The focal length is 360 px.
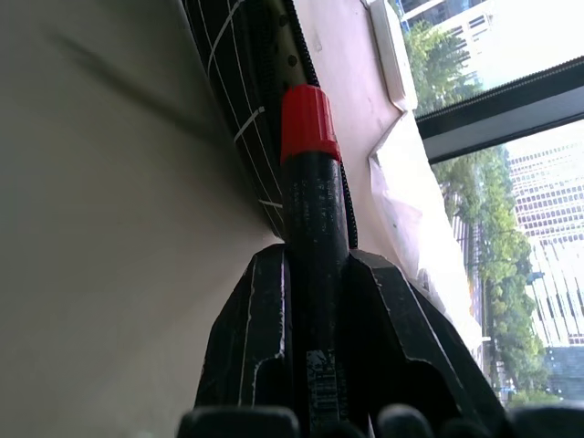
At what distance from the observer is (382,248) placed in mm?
429

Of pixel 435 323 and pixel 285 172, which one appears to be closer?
pixel 435 323

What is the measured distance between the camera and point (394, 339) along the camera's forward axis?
0.195 ft

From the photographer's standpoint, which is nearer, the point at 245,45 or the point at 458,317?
the point at 245,45

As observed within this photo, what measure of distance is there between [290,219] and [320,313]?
2.7 cm

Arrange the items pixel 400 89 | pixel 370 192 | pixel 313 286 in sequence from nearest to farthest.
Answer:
1. pixel 313 286
2. pixel 370 192
3. pixel 400 89

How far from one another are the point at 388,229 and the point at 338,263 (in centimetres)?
36.5

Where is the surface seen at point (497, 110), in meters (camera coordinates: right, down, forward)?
(0.556, -0.286, 0.943)

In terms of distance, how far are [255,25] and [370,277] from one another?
11.0 centimetres

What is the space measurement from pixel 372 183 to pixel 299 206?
350 millimetres

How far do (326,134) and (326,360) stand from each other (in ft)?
0.201

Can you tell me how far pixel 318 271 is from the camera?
0.265ft

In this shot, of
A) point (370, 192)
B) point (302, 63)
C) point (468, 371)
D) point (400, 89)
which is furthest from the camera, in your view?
point (400, 89)

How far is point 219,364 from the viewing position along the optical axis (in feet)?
0.191

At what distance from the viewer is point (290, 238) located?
0.296ft

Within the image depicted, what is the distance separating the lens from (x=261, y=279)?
73 mm

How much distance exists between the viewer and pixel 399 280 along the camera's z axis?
0.073m

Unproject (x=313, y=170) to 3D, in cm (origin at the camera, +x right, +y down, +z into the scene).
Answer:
(0.7, -1.3, 9.5)

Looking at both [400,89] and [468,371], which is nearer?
[468,371]

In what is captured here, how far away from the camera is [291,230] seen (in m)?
0.091

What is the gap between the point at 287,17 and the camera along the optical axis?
0.134 meters

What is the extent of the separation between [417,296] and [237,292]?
3.5cm

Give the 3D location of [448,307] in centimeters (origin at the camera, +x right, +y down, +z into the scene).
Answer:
(22.4, 12.4, 49.8)
